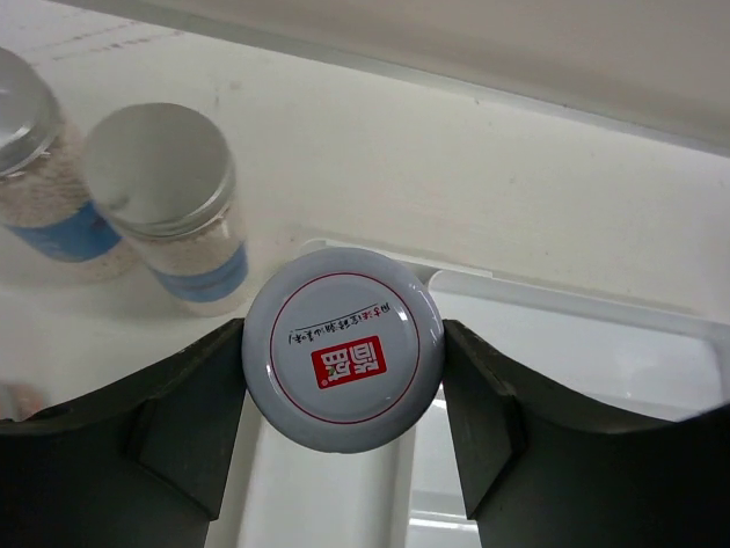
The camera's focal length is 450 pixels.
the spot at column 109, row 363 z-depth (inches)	11.4
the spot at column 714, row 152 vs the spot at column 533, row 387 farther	spot at column 714, row 152
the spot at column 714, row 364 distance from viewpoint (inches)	14.4
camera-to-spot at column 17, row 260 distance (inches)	11.8
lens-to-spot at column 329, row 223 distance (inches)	13.7
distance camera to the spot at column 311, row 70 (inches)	15.5
